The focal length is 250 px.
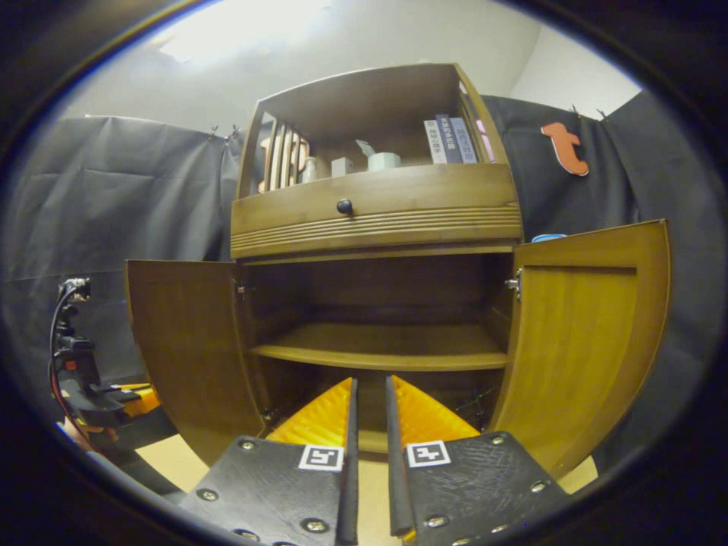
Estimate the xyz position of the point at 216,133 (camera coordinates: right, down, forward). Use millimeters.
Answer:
(-734, -792, 866)

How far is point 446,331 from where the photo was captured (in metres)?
0.61

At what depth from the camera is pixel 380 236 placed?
14.66 inches

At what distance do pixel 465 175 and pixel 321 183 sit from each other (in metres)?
0.24

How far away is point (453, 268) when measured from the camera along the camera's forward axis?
0.70 metres

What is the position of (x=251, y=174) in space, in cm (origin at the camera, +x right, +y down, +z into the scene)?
(-28.0, -27.9, 52.0)

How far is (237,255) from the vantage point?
1.511 ft

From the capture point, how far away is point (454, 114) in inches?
24.31

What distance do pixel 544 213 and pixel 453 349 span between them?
23.35 inches

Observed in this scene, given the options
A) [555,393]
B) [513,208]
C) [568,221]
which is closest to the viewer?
[555,393]

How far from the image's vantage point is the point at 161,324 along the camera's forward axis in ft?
0.98

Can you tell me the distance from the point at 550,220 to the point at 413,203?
1.982 feet

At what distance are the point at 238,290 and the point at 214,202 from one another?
55.9 cm

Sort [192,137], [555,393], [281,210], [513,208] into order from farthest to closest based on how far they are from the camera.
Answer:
[192,137], [281,210], [513,208], [555,393]

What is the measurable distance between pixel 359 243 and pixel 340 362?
0.955 ft

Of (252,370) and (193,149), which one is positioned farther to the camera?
(193,149)

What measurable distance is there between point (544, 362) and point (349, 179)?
429 mm

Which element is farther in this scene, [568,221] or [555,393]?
[568,221]

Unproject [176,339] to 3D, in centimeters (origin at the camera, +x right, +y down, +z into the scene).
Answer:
(-32.8, 12.8, 32.0)

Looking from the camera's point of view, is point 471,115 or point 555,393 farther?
point 471,115

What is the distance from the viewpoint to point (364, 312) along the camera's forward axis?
0.78 meters

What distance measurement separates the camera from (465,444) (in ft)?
0.20

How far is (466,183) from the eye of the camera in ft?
1.10
